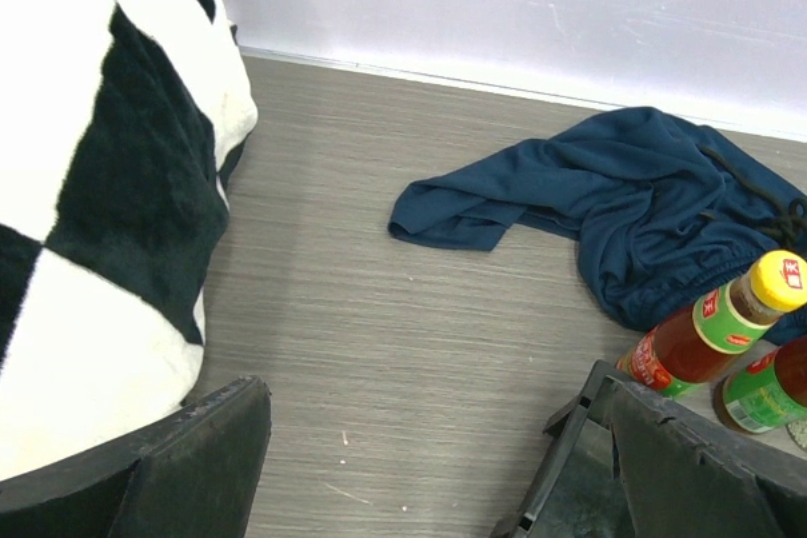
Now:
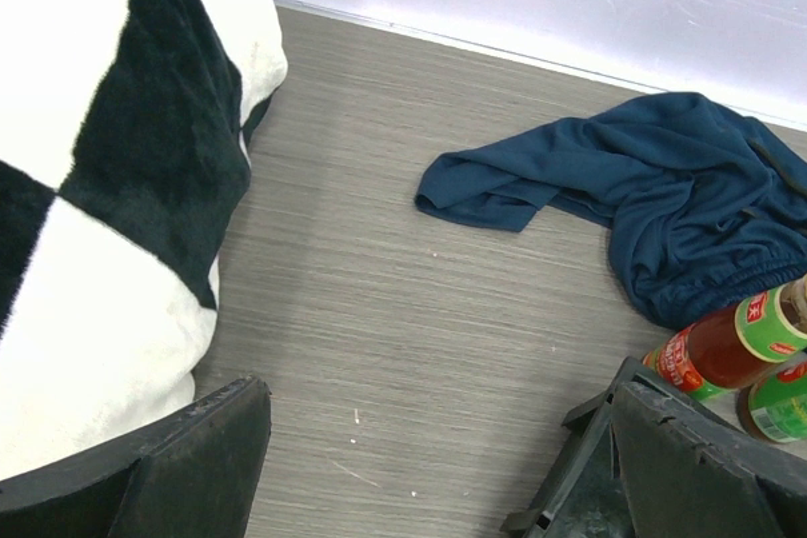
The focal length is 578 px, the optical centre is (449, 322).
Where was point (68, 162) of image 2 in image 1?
[53, 216]
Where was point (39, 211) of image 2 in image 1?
[27, 262]
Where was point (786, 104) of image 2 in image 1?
[740, 111]
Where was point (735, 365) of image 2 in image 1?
[700, 360]
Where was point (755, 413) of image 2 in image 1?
[730, 406]
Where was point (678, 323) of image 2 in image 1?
[648, 325]
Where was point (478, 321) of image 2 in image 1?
[456, 338]
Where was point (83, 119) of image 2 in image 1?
[64, 176]
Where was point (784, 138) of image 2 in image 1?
[739, 142]
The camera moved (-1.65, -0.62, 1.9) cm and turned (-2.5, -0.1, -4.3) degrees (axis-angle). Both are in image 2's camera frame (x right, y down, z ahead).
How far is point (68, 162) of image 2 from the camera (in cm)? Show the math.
In image 1: (53, 216)
Lens distortion: small
Without the rotation = (53, 216) rotated by (2.5, 0.1, 4.3) degrees = (61, 160)
Shift in x = 61 - 68 = -7 px, too small to triangulate
Depth by eye ~ 22.4 cm
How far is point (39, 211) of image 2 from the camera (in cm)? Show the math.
In image 1: (27, 262)
Lens distortion: small
Without the rotation = (27, 262) rotated by (2.5, 0.1, 4.3) degrees = (32, 205)
Shift in x = 32 - 39 = -7 px, too small to triangulate
Depth by eye ~ 21.3 cm
